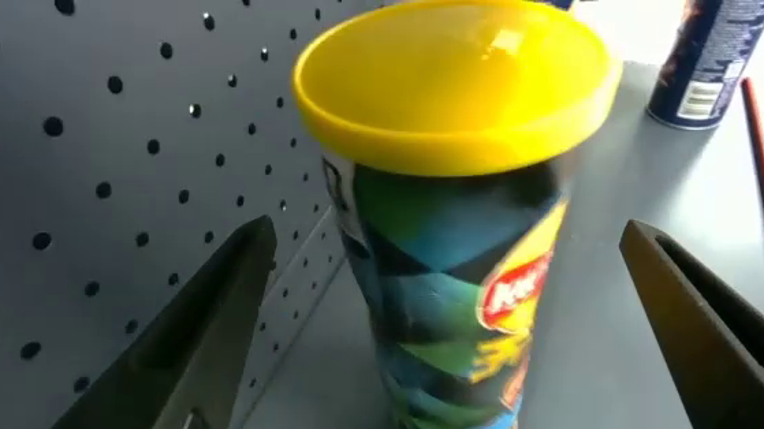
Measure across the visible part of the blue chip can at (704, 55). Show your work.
Actual size ≈ 6.1 cm
Opposite edges: (675, 41), (743, 73)
Apparent size = √((743 - 675)² + (73 - 41)²) = 75 px
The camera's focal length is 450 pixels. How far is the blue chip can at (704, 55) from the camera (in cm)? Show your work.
Distance = focal length × actual size / apparent size = 450 × 6.1 / 75 = 36.6 cm
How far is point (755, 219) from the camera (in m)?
0.314
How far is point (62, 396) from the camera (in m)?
0.148
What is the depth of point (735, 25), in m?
0.346
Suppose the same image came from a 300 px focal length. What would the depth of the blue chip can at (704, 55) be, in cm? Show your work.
Distance = focal length × actual size / apparent size = 300 × 6.1 / 75 = 24.4 cm
